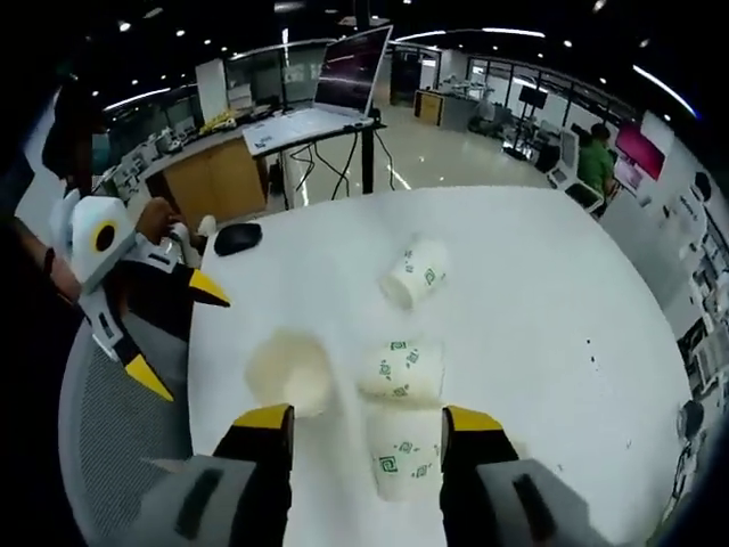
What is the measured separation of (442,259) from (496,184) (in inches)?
102.88

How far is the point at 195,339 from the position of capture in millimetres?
282

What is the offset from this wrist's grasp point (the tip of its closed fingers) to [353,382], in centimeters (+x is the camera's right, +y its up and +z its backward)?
(-2.5, -4.8, -13.0)

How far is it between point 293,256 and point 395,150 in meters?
2.890

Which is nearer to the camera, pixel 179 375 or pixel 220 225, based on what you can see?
pixel 179 375

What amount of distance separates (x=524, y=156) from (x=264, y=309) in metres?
4.475

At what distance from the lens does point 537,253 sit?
0.400 m

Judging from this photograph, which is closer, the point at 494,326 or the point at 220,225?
the point at 494,326

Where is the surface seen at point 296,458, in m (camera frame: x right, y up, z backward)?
(-0.073, -0.176, -0.200)

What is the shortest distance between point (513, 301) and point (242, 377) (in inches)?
15.79

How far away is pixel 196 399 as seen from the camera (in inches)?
9.00

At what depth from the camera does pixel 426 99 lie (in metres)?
3.502

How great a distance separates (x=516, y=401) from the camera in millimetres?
232

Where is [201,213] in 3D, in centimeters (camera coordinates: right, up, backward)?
(-132.5, 62.4, -151.5)

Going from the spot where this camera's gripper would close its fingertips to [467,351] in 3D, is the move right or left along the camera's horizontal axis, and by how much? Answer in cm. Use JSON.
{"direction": "right", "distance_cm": 11.7}

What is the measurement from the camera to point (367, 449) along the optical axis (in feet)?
0.689

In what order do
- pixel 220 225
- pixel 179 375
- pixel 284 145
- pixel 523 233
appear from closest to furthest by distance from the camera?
pixel 179 375 < pixel 284 145 < pixel 523 233 < pixel 220 225

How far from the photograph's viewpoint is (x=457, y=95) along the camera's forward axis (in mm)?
3154

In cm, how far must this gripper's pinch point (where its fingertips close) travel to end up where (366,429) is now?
13.3

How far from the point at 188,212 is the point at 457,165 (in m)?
2.841

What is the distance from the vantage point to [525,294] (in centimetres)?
33.5

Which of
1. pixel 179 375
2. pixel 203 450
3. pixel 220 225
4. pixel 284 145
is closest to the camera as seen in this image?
pixel 203 450

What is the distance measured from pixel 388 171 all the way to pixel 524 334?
2325mm

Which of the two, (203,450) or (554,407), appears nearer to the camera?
(203,450)

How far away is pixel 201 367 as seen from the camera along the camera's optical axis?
0.257 meters

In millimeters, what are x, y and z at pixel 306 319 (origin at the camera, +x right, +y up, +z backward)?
(-78, -37, -307)

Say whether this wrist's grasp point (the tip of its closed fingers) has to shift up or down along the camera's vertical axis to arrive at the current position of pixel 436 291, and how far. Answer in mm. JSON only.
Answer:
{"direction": "up", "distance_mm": 56}
